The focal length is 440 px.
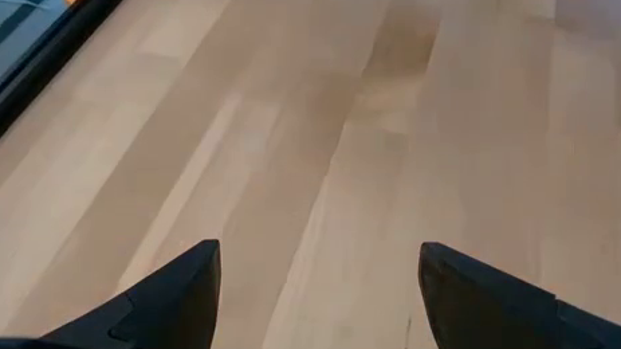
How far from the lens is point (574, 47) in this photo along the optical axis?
385mm

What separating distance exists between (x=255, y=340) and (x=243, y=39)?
0.253 m

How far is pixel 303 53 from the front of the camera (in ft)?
1.215

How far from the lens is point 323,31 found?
1.270 feet

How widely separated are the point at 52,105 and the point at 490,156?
33.2cm

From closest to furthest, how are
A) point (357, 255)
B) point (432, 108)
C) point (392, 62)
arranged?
point (357, 255) < point (432, 108) < point (392, 62)

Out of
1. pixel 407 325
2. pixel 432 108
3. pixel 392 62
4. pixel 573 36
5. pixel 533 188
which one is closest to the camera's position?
pixel 407 325

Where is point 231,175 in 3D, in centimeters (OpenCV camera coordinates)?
(-5.5, 0.0, 29.8)

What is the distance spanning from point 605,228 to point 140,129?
0.321 meters

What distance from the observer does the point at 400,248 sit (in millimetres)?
273

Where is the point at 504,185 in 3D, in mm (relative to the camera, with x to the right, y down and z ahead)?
(129, 8, 304)

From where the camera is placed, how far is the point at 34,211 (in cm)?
27.4

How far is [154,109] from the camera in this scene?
32.9 centimetres

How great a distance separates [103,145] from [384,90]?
0.714 ft

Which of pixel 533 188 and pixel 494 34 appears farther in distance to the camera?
pixel 494 34

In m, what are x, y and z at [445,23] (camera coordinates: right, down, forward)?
(0.118, -0.133, 0.397)

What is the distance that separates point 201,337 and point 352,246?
19.3 cm

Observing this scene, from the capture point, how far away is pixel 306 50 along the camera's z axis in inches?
14.63

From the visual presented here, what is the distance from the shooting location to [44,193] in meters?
0.282

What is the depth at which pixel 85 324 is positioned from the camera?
6.1 centimetres

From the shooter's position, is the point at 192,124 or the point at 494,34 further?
the point at 494,34

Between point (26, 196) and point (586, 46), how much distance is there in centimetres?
45.5

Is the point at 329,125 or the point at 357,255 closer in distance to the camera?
the point at 357,255
